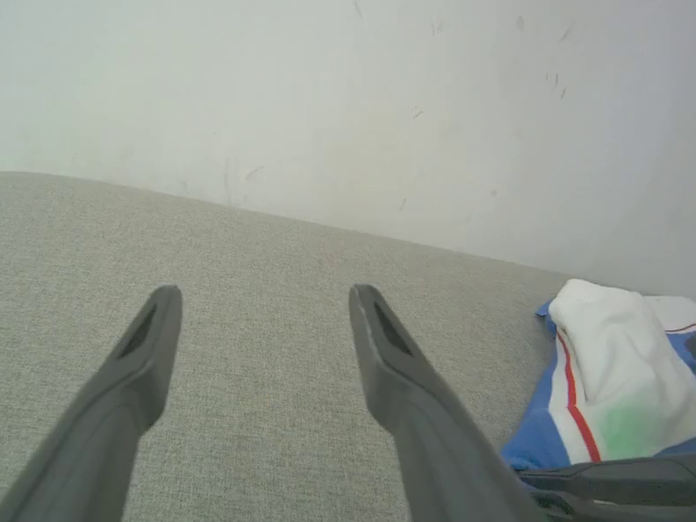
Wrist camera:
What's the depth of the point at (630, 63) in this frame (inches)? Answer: 23.8 in
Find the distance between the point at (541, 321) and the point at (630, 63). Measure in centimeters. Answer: 41.0 cm
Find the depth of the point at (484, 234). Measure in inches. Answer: 28.1 in
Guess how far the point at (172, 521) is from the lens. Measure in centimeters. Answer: 17.7 cm
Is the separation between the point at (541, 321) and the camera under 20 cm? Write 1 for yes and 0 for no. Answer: 0
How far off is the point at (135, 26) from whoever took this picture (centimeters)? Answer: 49.2 cm
